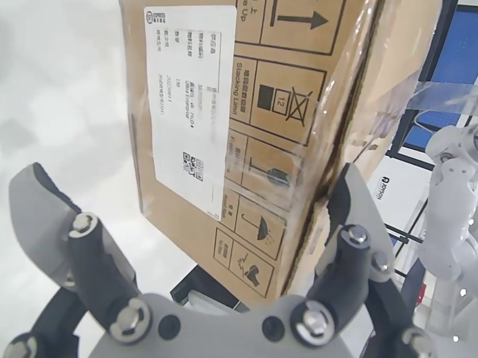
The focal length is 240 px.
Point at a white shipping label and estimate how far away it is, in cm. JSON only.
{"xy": [190, 42], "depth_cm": 12.7}
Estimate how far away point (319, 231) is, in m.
0.130
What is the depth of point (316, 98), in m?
0.095
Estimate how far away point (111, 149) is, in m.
0.190
